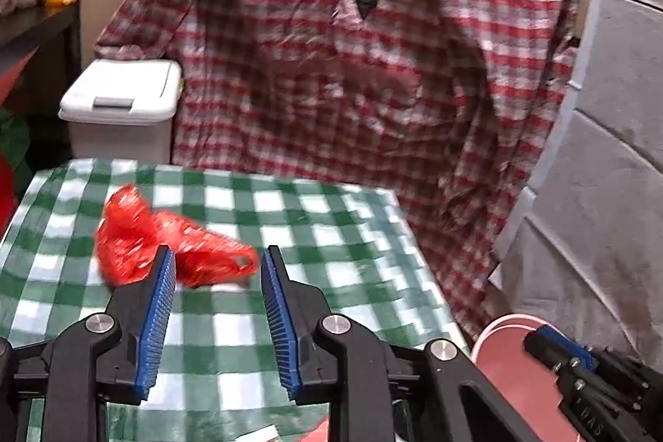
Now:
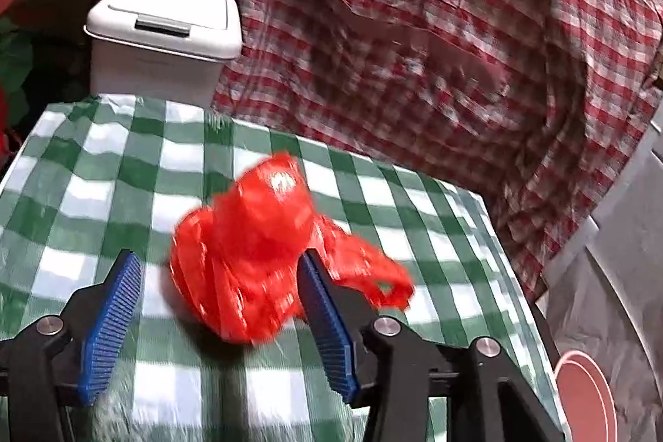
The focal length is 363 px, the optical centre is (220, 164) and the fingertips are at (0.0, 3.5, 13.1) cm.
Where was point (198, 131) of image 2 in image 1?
[132, 177]
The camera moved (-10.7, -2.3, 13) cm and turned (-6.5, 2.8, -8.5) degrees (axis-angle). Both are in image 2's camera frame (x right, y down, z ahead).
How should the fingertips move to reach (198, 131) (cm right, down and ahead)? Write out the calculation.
In image 1: (132, 177)
Lens distortion: small
With the camera's turn undone = (132, 177) rotated by (6.5, -2.8, 8.5) degrees = (115, 121)
Parallax in x = 115 - 198 = -83 px
Pixels from centre = 115 - 220 = -105 px
Depth = (focal length · move right - pixels from centre · move ahead) / parallax = (363 · (-10.7) - (-105) · 13) / (-83) = (-3884.1 - (-1365)) / (-83) = -2519.1 / (-83) = 30.4 cm
Right of the camera = (x - centre x) · depth / focal length = (198 - 220) · 30.4 / 363 = -1.8 cm
Down from the camera = (y - centre y) · depth / focal length = (131 - 164) · 30.4 / 363 = -2.8 cm
From the fingertips = (right, down, depth) - fingertips = (-1.8, -2.8, 30.4) - (0.0, 3.5, 13.1) = (-1.8, -6.3, 17.3) cm
Between the fingers? no
